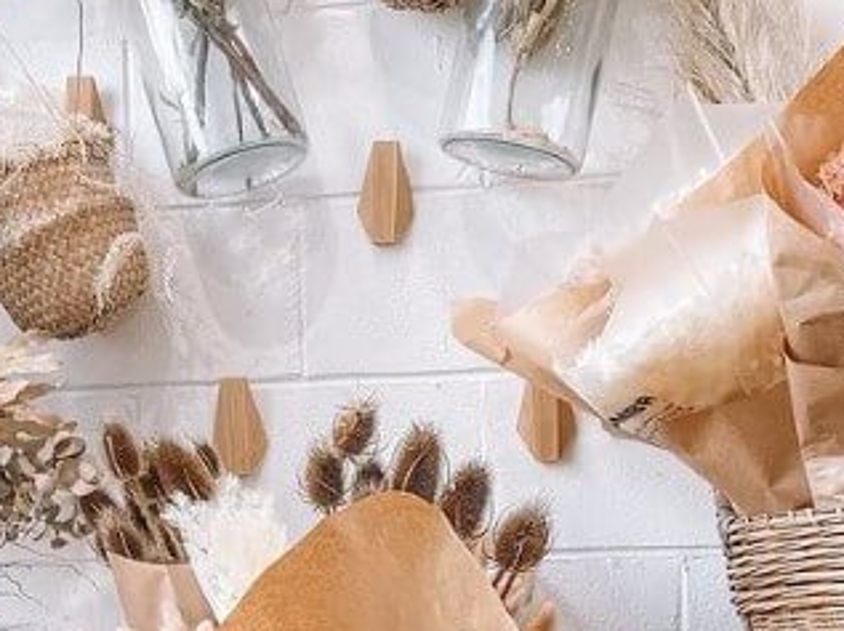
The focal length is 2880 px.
The dried grass bunch at pixel (440, 488) is how far from the camera (centimeters)?
Answer: 212cm.
distance from camera to the glass jar at pixel (536, 38) (centimeters)?
Answer: 220cm.
